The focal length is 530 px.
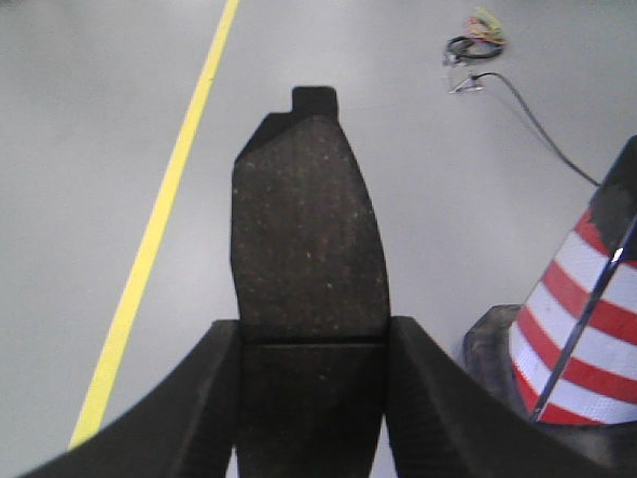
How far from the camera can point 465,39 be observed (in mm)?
2063

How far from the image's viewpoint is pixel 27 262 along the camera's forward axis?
4.868 feet

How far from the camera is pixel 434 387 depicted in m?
0.088

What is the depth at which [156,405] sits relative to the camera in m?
0.084

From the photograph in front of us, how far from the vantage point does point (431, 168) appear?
1.603m

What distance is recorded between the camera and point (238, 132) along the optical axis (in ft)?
5.922

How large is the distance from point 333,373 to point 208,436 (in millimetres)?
41

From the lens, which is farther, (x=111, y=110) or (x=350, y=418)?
(x=111, y=110)

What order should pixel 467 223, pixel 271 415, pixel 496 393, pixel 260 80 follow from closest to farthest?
pixel 271 415
pixel 496 393
pixel 467 223
pixel 260 80

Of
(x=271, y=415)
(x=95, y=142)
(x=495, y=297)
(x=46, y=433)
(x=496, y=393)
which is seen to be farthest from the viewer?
(x=95, y=142)

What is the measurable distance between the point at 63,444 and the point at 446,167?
1.212 metres

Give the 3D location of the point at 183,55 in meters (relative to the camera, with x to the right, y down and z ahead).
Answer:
(-0.559, -0.761, 2.196)

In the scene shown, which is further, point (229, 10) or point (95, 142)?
point (229, 10)

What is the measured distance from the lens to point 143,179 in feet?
5.506

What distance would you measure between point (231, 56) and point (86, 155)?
0.732m

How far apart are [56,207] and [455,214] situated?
118.6cm

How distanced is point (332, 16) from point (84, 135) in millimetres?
1164

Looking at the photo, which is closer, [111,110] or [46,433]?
[46,433]

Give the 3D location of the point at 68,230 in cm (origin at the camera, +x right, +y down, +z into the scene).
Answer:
(-72.8, -2.6, 155.5)

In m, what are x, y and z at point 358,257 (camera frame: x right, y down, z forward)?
(0.009, 0.004, 0.119)

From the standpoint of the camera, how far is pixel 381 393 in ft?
0.406

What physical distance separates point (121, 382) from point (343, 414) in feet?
3.946

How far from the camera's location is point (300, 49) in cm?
215.7
